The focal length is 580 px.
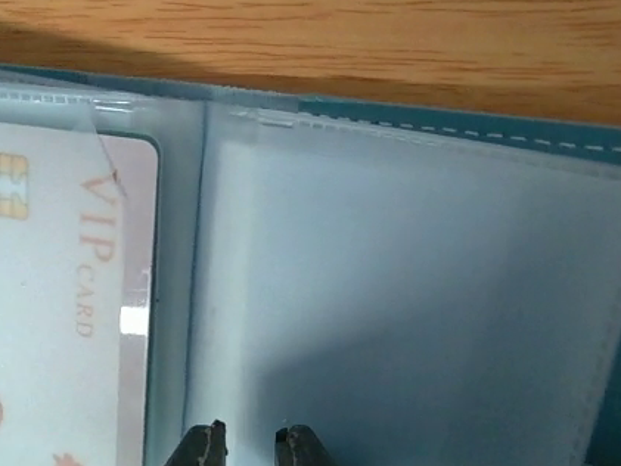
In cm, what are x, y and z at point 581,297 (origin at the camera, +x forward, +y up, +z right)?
(7.6, -0.8, 3.4)

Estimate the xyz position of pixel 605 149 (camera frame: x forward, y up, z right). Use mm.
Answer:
(78, 10, 37)

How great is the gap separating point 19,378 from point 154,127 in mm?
54

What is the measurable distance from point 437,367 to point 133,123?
5.7 centimetres

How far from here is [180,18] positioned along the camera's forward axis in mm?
99

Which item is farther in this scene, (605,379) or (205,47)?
(205,47)

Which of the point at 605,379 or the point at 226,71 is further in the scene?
the point at 226,71

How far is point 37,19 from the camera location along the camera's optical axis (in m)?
0.11

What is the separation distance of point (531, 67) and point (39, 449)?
107 millimetres

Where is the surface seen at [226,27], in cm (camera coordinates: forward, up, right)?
(9.7, 3.4, -1.4)

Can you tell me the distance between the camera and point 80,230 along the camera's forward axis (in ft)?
0.30

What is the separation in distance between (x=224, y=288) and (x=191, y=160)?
0.82 inches

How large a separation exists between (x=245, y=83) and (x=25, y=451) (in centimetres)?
8.1

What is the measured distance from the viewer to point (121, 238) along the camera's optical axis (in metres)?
0.09

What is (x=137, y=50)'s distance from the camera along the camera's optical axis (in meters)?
0.10

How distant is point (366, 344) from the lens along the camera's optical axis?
8.4cm

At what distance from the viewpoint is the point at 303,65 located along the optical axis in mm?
94

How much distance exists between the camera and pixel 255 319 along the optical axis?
8.9cm

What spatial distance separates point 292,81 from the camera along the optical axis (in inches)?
3.74

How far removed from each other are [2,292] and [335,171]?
0.06 m
